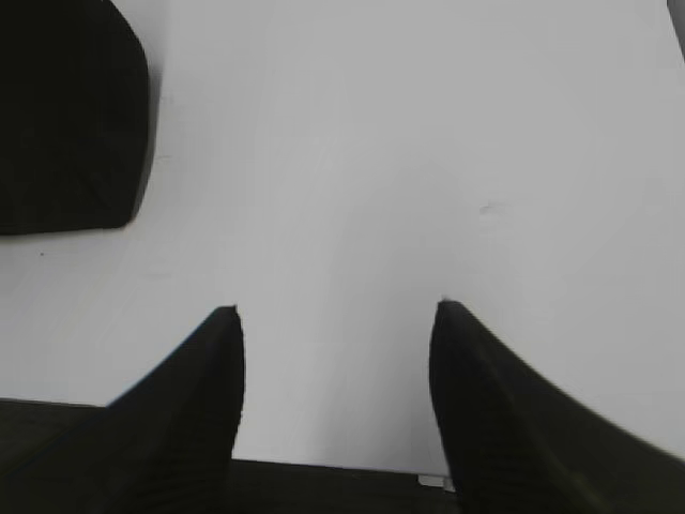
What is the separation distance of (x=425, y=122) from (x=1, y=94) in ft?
0.923

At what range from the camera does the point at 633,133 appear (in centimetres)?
40.8

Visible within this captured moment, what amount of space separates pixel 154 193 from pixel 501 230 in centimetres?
25.8

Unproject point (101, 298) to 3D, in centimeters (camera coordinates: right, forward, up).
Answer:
(-16.8, 36.5, -4.2)

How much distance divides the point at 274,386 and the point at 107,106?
0.217 meters

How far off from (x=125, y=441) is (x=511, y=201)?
35.6cm

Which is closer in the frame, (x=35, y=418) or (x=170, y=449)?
(x=170, y=449)

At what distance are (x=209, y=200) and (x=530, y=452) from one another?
1.157ft

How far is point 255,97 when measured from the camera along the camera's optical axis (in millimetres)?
429

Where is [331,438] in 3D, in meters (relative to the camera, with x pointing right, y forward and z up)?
(-0.008, 0.326, -0.124)

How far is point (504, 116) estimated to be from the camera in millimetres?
417

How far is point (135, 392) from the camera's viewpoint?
81mm

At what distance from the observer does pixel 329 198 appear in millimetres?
391

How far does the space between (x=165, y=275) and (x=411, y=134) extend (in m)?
0.213

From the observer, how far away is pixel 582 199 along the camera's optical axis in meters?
0.386

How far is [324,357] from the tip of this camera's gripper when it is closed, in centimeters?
23.1

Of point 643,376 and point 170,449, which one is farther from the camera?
point 643,376

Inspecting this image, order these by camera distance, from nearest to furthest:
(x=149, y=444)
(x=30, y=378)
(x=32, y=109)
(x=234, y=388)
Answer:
(x=149, y=444) < (x=234, y=388) < (x=32, y=109) < (x=30, y=378)

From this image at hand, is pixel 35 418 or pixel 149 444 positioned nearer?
pixel 149 444

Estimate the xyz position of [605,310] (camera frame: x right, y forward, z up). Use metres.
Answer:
(0.174, 0.354, -0.048)

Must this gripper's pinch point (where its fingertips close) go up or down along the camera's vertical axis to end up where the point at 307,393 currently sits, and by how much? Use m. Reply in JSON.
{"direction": "down", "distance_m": 0.074}

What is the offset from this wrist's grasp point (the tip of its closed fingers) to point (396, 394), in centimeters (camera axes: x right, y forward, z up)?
(3.4, 21.4, -7.5)

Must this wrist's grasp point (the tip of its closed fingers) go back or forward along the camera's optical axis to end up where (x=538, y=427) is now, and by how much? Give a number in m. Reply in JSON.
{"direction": "back", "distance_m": 0.048}

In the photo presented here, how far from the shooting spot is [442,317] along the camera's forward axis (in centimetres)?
11.1

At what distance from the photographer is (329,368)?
1.124 ft

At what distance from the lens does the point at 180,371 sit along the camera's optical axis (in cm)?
8.8

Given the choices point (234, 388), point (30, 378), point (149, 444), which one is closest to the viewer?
point (149, 444)
